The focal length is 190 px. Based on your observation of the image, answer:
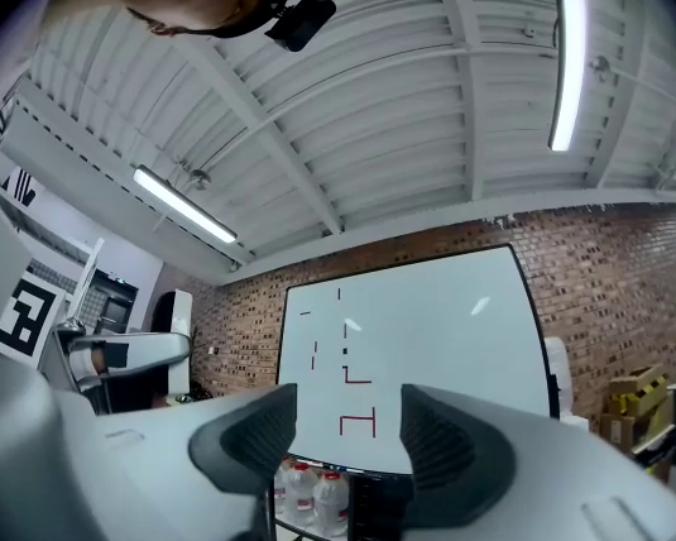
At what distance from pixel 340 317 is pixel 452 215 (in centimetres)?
159.7

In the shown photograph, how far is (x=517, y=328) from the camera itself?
0.527 metres

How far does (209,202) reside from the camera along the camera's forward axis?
1.989m

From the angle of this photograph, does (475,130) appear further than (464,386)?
Yes

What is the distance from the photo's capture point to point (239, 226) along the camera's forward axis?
7.775 ft

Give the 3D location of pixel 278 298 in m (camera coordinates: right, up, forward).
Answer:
(-0.692, -0.323, 2.151)

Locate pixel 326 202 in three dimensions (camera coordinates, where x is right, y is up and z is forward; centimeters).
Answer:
(-12.3, 72.3, 200.3)

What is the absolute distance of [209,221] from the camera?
1663 millimetres

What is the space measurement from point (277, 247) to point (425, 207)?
206.0 centimetres

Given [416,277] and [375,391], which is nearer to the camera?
[375,391]

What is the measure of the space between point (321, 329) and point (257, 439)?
86.9cm

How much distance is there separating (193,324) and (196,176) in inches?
103.33

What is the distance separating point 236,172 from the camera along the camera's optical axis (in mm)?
1703

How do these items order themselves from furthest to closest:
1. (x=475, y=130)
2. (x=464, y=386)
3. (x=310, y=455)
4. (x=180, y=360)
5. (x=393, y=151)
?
(x=393, y=151)
(x=475, y=130)
(x=310, y=455)
(x=464, y=386)
(x=180, y=360)

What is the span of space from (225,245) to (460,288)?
282.0cm

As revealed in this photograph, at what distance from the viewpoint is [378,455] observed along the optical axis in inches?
20.29

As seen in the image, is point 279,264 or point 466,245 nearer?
point 466,245

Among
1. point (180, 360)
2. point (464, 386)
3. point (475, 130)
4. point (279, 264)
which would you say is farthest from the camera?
point (279, 264)

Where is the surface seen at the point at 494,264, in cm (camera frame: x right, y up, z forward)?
(66.8, 3.9, 67.8)

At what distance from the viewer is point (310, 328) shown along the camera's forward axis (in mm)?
927

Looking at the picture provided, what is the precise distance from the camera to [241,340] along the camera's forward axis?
209.6cm

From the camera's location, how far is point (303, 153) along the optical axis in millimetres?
1607

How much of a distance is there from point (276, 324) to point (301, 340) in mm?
1198
